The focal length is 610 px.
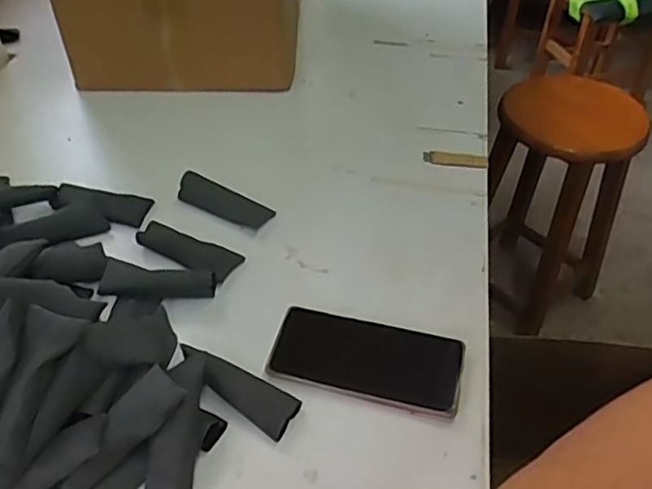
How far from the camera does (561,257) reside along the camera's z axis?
1.491 m

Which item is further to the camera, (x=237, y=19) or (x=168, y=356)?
(x=237, y=19)

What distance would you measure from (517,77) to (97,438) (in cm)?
231.9

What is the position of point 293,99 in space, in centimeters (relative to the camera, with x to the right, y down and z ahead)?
(-4.6, -20.4, 86.2)

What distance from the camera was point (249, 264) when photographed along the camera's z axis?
2.022ft

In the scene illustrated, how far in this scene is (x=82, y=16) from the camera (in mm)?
785

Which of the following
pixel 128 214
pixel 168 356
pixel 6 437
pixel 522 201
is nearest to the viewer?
pixel 6 437

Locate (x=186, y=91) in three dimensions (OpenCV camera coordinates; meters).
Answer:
(-0.193, -0.212, 0.847)

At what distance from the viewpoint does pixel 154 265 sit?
0.617 meters

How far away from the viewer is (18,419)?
0.394m

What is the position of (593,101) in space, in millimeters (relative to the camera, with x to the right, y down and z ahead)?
(503, -270, 1154)

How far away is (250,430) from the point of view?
1.602ft

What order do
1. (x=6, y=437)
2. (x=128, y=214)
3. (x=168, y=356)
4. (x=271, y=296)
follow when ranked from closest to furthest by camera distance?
(x=6, y=437) → (x=168, y=356) → (x=271, y=296) → (x=128, y=214)

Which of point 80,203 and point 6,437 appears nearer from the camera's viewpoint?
point 6,437

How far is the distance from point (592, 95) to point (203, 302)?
3.014 feet

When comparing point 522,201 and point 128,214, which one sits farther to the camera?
point 522,201

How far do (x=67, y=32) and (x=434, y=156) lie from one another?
19.89 inches

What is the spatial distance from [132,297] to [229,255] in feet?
0.343

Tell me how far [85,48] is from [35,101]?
11.4 cm

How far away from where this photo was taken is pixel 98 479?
0.421m

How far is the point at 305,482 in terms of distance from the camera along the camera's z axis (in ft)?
1.523

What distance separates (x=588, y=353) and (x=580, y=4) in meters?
1.165

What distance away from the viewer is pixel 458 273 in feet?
2.057
